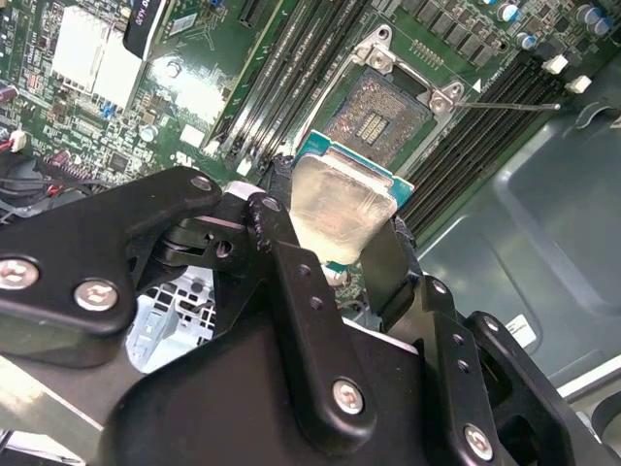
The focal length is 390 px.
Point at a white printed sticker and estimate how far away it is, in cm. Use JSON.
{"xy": [522, 332], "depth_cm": 19.2}
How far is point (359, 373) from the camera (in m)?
0.067
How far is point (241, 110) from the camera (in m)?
0.237
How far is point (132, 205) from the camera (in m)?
0.083
